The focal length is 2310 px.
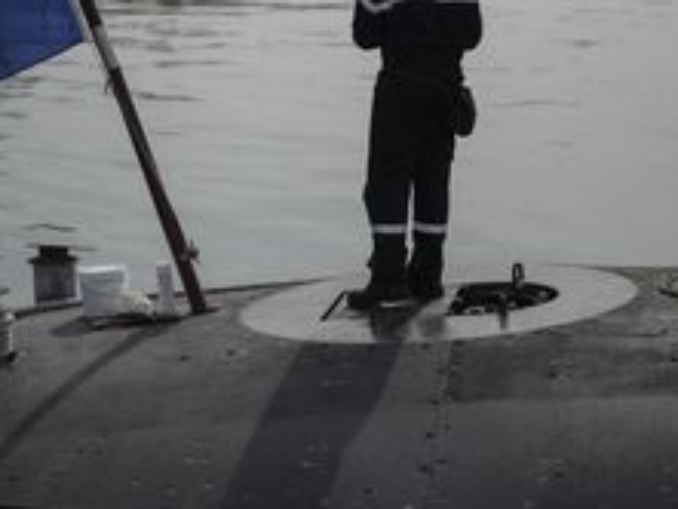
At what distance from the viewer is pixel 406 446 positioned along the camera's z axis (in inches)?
388

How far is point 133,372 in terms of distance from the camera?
427 inches

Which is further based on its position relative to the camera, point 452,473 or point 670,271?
point 670,271

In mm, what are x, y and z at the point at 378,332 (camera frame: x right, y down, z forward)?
(188, 369, 10963)

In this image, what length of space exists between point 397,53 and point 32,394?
251 centimetres

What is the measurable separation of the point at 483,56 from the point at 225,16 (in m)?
7.10

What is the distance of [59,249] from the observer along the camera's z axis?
12.8m

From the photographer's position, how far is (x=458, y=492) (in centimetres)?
960

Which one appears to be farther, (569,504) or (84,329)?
(84,329)

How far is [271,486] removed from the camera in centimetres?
979

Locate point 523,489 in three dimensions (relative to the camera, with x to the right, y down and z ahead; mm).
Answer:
(753, 960, 9548)

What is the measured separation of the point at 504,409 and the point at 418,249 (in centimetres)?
180

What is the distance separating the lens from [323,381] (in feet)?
34.2

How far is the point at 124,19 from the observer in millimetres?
41830

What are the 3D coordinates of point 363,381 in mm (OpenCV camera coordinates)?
(109, 568, 10373)

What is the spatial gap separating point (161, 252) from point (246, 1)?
2301 cm

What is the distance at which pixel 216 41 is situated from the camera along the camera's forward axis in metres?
38.5

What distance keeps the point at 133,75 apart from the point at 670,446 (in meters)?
25.5

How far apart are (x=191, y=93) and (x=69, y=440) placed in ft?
73.5

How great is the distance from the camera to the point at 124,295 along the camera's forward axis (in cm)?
1173

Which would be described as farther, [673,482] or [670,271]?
[670,271]
